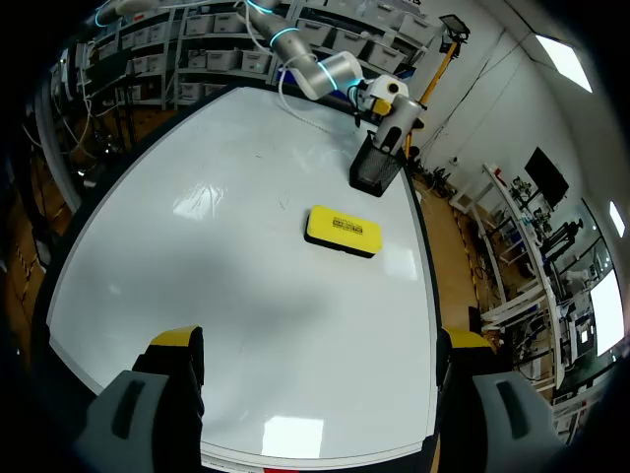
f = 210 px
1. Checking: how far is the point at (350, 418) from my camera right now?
0.169 meters
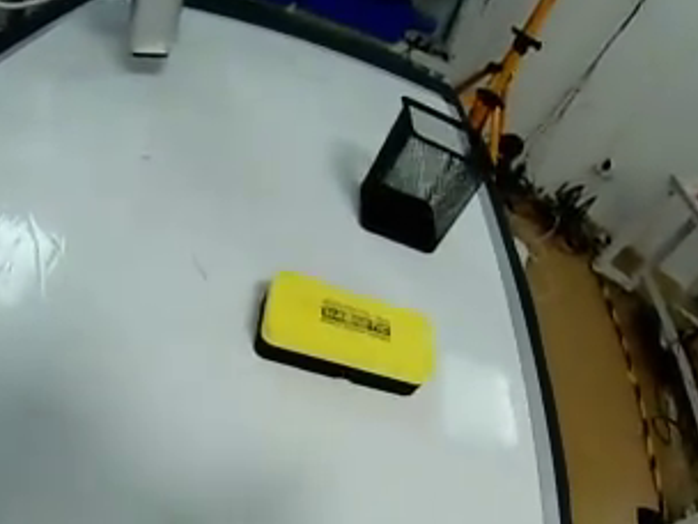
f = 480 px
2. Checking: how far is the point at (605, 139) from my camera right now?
2.568 meters
